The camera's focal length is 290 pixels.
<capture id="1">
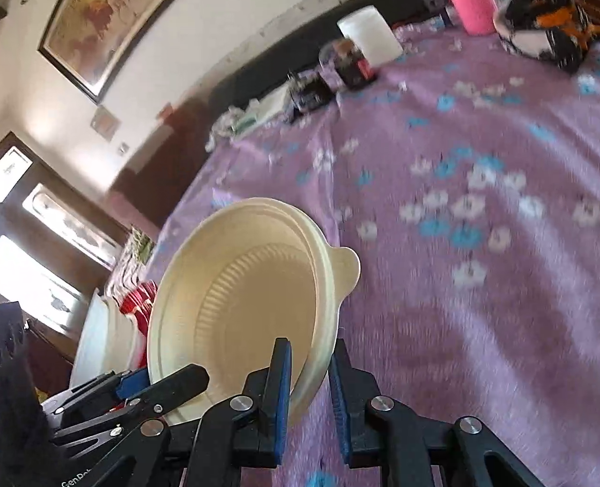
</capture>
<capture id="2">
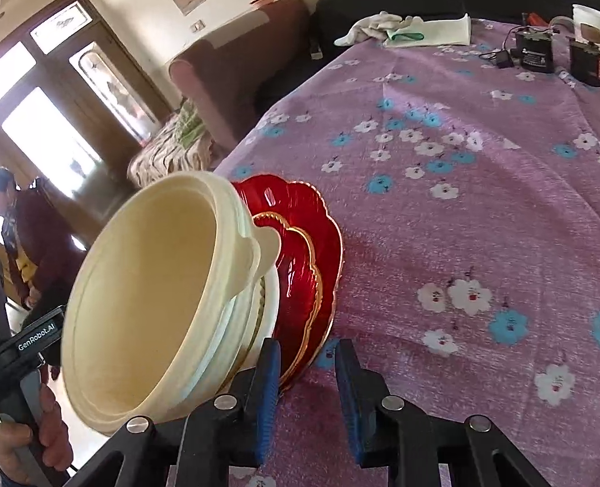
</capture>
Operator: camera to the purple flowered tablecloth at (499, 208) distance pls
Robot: 0.173 m
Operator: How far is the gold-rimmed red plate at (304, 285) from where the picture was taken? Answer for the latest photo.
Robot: 0.153 m
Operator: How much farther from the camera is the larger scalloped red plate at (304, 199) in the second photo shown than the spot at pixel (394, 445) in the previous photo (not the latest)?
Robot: 0.125 m
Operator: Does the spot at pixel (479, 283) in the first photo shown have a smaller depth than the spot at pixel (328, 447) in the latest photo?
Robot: No
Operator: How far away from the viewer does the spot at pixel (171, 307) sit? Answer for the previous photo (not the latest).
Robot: 0.197 m
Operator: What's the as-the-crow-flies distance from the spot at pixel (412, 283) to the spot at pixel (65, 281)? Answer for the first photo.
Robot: 3.476 m
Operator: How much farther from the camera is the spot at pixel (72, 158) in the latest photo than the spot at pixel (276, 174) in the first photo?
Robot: 1.752 m
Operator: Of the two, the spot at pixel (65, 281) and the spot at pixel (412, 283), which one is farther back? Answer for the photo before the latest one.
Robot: The spot at pixel (65, 281)
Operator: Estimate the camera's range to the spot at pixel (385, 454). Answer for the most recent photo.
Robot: 0.059 m
